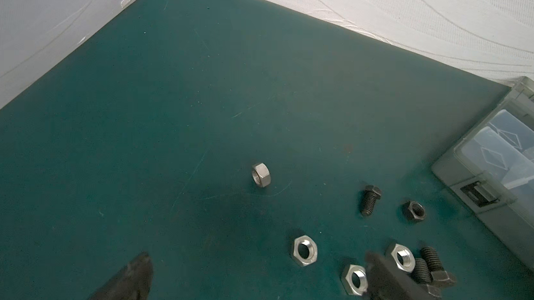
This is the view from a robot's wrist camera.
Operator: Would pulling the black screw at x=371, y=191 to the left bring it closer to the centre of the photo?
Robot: yes
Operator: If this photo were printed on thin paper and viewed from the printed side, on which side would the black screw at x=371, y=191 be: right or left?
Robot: right
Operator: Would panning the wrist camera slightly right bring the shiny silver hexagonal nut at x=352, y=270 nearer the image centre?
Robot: yes
